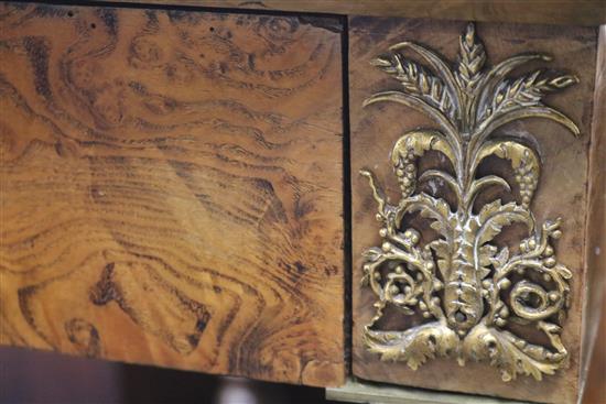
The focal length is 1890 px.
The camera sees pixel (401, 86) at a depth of 22 in.
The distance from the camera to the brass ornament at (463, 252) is 22 in.
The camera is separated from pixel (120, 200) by 24 in.
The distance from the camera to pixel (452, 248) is 23 in.
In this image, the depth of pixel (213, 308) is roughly 24 in.
